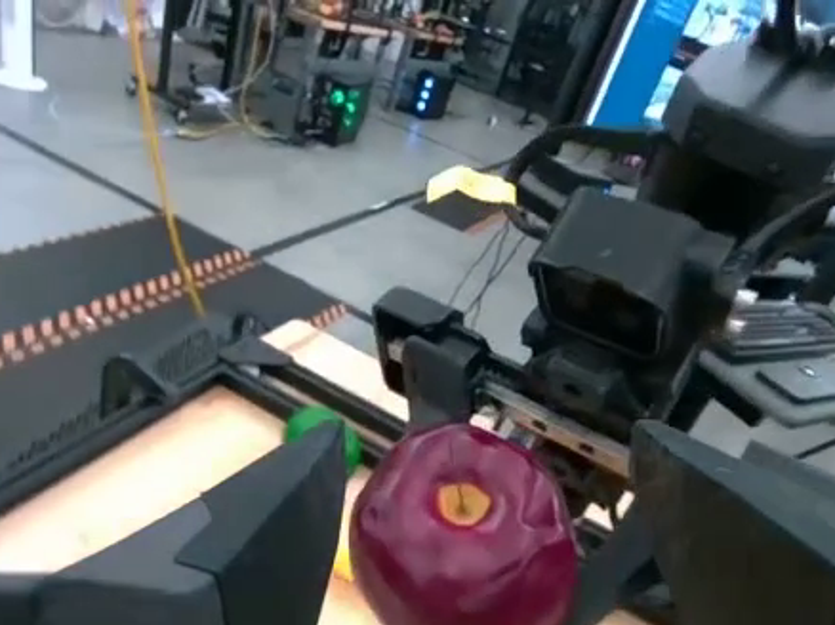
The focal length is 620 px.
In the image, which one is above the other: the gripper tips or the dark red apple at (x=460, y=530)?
the gripper tips
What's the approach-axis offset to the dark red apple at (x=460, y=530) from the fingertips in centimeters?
3.8 cm
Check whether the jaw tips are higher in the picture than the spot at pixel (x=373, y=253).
no
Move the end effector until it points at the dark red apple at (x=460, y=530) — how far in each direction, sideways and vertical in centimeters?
left 0.2 cm, down 4.4 cm
